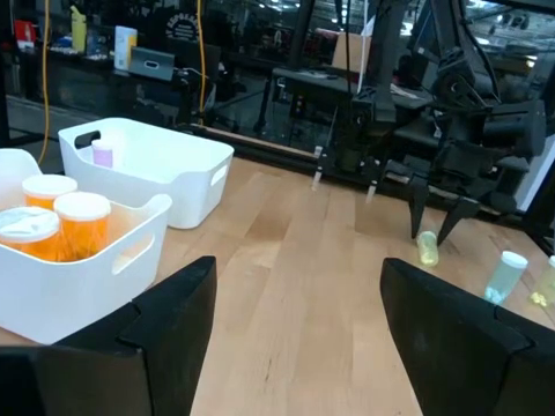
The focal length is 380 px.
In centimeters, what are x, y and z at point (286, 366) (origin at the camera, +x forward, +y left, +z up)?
(30.1, -0.7, -12.9)

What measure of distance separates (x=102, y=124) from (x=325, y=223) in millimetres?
354

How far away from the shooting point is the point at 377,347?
34.6 centimetres

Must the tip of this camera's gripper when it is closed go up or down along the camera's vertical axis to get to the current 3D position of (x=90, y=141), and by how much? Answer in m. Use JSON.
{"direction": "up", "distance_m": 0.113}

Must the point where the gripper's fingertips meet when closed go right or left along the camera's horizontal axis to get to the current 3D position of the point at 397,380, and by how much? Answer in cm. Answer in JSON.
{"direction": "right", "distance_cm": 9.3}

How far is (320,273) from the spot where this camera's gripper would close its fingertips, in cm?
33.7

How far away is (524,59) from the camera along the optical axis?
257.5 centimetres

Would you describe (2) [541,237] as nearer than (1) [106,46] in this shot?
Yes

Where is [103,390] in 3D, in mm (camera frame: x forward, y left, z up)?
(49, 23, -24)

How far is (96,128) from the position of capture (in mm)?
517

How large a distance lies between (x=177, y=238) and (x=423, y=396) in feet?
1.275

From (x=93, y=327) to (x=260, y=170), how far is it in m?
0.667

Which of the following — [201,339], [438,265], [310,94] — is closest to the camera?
[201,339]

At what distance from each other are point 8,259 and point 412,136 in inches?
39.91

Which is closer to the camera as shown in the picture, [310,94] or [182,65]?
[310,94]

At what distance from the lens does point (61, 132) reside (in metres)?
0.463

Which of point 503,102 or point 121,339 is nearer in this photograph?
point 121,339

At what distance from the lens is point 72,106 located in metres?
3.177

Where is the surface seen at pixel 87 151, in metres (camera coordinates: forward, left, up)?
(0.498, 0.258, 0.076)

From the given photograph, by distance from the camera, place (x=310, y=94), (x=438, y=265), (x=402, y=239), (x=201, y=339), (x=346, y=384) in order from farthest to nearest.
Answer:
(x=310, y=94), (x=402, y=239), (x=438, y=265), (x=346, y=384), (x=201, y=339)

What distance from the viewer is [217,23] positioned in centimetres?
260.3

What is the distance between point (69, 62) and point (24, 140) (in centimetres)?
85.6

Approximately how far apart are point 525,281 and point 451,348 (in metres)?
0.562

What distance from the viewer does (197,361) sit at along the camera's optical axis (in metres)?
0.088

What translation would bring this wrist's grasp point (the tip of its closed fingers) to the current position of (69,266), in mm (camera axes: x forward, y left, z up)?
(130, 143, -18)

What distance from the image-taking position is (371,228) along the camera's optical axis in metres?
0.586

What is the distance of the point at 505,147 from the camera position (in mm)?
504
